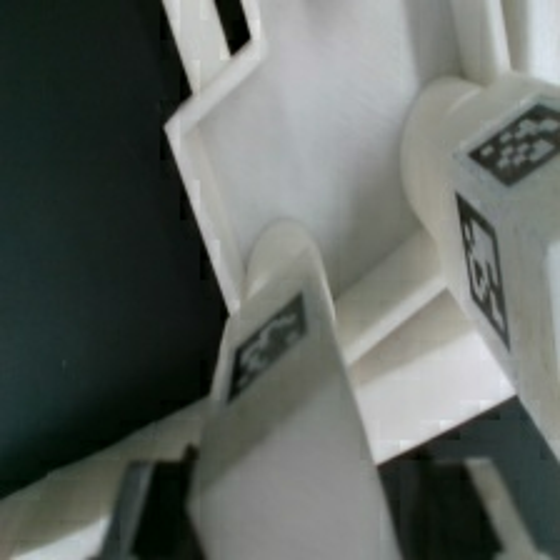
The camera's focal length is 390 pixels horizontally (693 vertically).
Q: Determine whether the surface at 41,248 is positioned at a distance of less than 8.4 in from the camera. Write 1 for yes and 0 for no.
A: 1
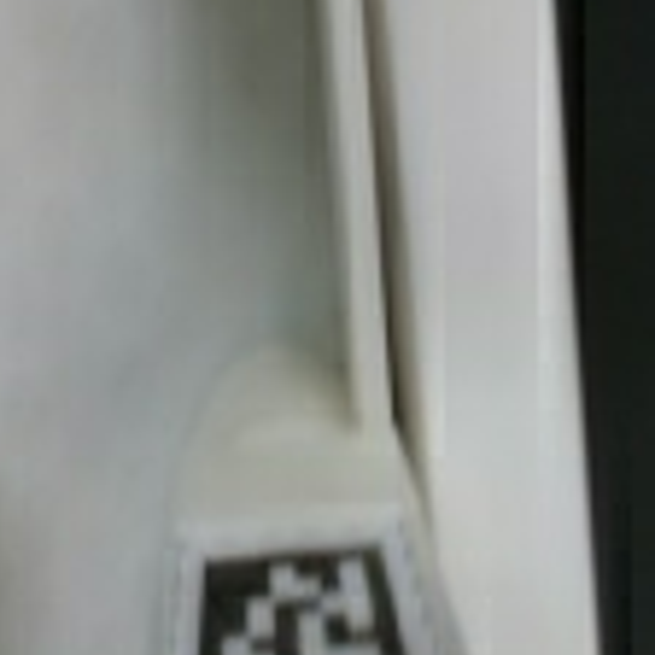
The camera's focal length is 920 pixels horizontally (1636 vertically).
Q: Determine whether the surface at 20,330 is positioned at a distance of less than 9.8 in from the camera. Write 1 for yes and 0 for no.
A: 1
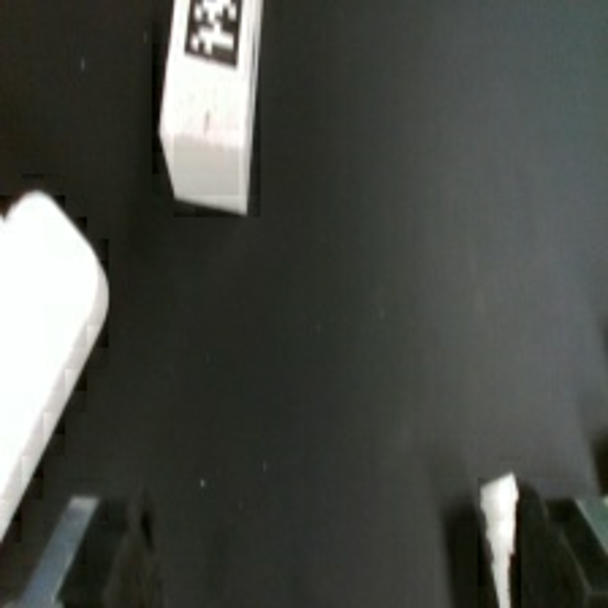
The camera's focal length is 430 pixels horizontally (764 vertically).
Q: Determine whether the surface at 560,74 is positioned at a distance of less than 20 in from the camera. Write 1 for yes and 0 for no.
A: 1
